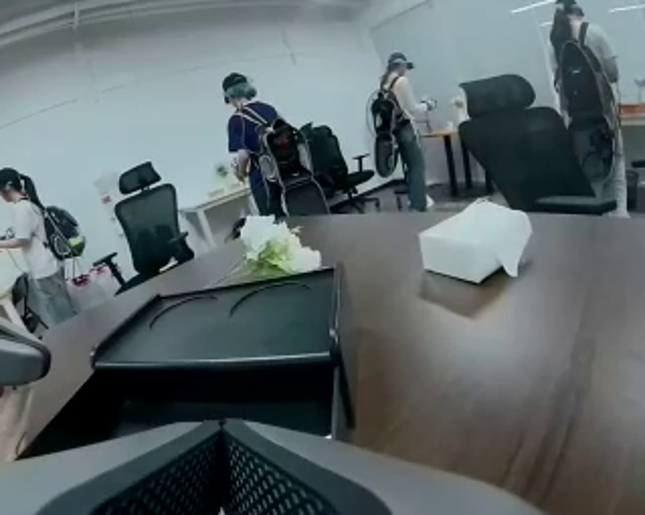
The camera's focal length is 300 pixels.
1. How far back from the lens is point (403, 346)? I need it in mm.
The camera is 302 millimeters from point (403, 346).
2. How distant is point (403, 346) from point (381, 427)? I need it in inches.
approx 3.9 inches
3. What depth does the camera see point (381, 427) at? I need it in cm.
I'd say 21.8 centimeters.
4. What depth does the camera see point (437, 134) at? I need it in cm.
Depth: 340.1 centimeters.
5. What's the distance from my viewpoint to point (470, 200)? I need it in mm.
Close to 3216 millimeters.
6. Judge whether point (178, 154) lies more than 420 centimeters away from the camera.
No.
